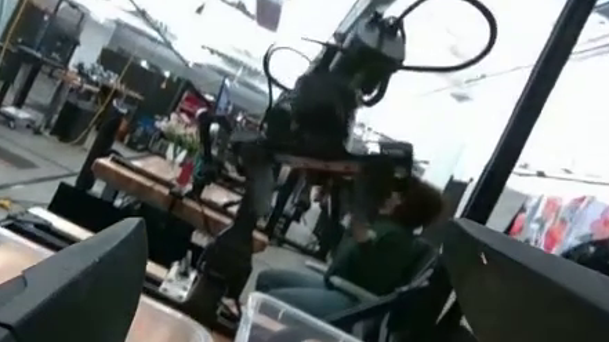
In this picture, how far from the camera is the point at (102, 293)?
The point at (102, 293) lies at roughly 0.08 metres from the camera.
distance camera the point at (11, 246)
From the lens, the point at (11, 246) is about 0.39 metres away.
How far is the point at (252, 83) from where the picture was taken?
The depth of the point at (252, 83) is 5.70 metres.
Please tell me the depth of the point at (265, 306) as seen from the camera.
Seen from the camera, the point at (265, 306) lies at a depth of 0.60 metres.
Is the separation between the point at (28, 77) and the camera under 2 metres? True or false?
false
